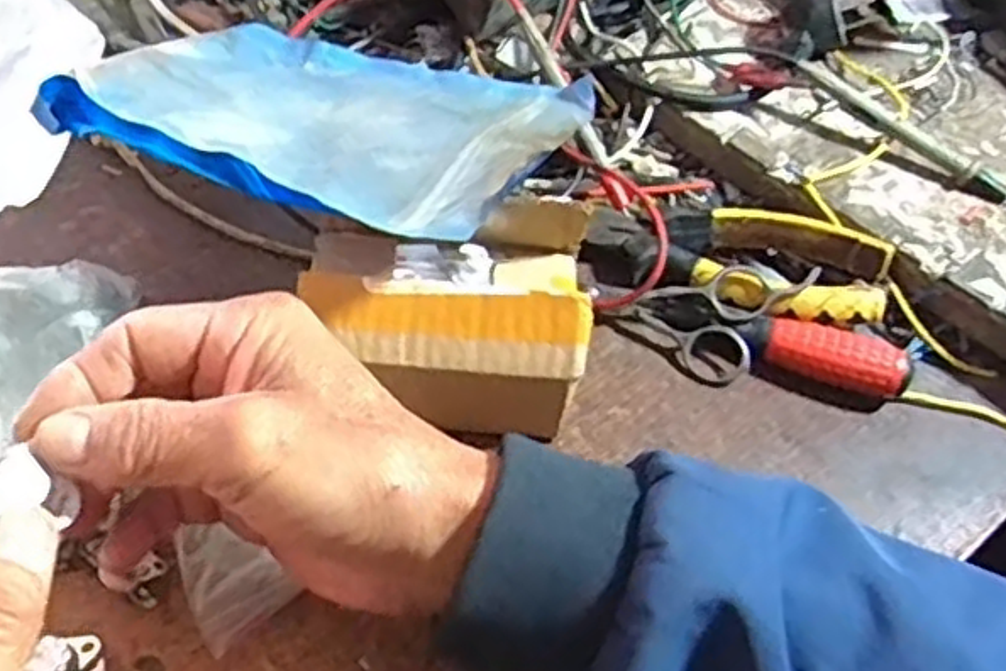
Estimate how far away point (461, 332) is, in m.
0.359
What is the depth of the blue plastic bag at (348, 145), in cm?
42.2
